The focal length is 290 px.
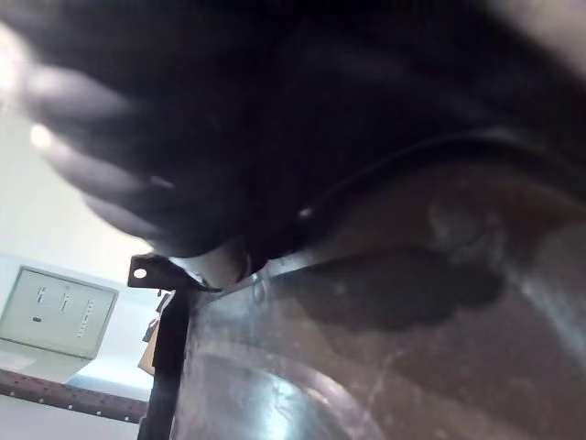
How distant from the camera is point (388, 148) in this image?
0.09 meters

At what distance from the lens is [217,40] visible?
0.05 m

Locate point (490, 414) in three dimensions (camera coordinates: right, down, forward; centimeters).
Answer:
(4.8, 4.1, 6.6)

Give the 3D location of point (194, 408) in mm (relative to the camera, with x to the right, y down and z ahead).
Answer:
(-38, 77, 130)

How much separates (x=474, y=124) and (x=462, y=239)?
31mm

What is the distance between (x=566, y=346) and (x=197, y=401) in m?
0.13

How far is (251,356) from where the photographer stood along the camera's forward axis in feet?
0.38

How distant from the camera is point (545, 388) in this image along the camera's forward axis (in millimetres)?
61

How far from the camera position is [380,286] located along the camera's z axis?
3.45 inches

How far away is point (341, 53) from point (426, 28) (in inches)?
0.81

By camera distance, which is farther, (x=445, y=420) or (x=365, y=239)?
(x=365, y=239)

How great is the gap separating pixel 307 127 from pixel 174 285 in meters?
0.09

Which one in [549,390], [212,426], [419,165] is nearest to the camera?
[549,390]

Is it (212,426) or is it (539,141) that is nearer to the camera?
(539,141)

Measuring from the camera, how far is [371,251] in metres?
0.09

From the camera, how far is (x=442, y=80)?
0.07 meters

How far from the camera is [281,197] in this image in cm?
9.4

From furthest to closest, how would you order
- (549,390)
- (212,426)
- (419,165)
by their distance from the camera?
(212,426) → (419,165) → (549,390)

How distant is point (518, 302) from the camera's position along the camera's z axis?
68mm

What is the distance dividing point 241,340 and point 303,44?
10.5 centimetres

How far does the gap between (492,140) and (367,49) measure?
4.1 centimetres

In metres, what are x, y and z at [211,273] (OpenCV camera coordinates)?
(-0.024, 0.013, 0.102)

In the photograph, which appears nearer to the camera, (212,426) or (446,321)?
(446,321)
